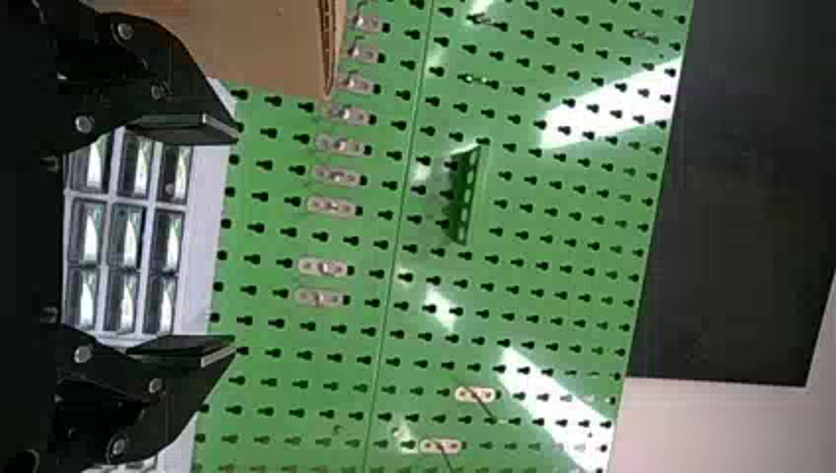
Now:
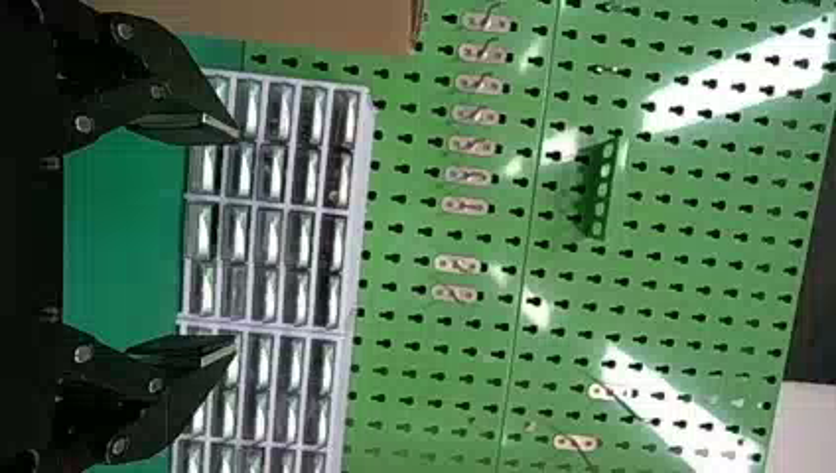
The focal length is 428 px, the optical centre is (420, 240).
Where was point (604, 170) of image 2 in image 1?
[469, 177]
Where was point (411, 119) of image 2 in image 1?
[275, 112]
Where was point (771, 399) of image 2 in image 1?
[616, 394]
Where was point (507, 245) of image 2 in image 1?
[375, 248]
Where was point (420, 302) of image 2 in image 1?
[282, 306]
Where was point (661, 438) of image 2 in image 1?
[521, 436]
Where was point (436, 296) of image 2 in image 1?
[300, 300]
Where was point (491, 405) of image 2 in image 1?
[357, 412]
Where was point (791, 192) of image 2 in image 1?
[635, 206]
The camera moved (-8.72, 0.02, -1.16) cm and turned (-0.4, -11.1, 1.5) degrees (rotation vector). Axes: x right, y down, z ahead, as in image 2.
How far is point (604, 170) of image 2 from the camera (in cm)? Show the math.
Same point in image 1: (469, 177)
Lens distortion: small
Corrected for the turn = (469, 177) rotated by (0.4, 11.1, -1.5) degrees = (554, 169)
Shift in x = 554 - 604 = -50 px
Pixels from centre = 554 - 420 = 134 px
Depth = (focal length · move right - pixels from centre · move ahead) / shift = (428 · (-8.72) - 134 · (-1.16)) / (-50) = (-3732.16 - (-155.44)) / (-50) = -3576.72 / (-50) = 71.5 cm
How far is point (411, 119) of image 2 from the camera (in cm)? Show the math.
Same point in image 1: (275, 112)
Lens distortion: small
Corrected for the turn = (275, 112) rotated by (0.4, 11.1, -1.5) degrees = (359, 117)
Shift in x = 359 - 411 = -52 px
Pixels from centre = 359 - 420 = -61 px
Depth = (focal length · move right - pixels from centre · move ahead) / shift = (428 · (-8.72) - (-61) · (-1.16)) / (-52) = (-3732.16 - 70.76) / (-52) = -3802.92 / (-52) = 73.1 cm
